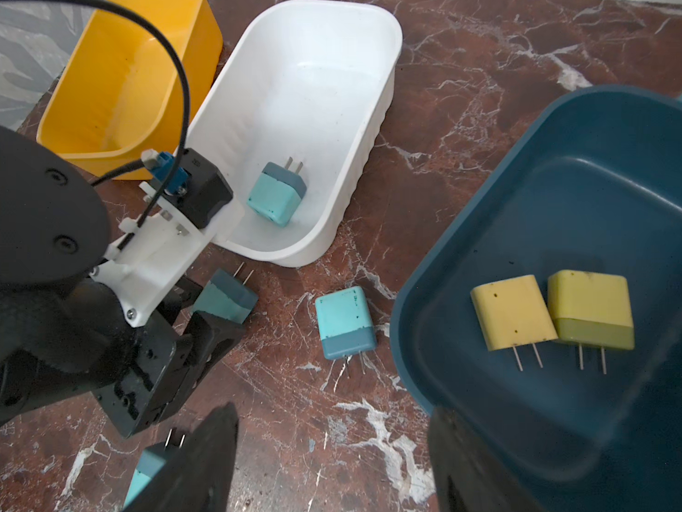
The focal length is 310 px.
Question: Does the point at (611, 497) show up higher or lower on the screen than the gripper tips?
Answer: Lower.

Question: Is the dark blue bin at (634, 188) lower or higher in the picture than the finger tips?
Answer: Higher.

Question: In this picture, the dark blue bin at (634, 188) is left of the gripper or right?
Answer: Right.

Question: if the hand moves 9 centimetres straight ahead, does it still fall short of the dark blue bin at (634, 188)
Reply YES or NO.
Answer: YES.

